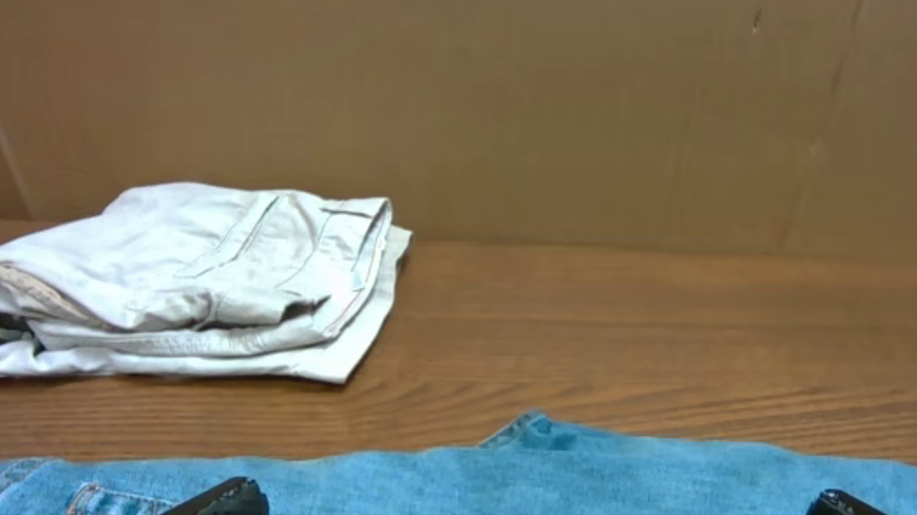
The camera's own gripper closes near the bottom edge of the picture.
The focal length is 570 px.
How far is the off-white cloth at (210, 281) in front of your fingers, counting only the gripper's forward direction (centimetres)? 30.7
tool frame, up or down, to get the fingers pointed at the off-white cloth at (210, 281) down
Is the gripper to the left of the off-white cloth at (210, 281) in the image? no
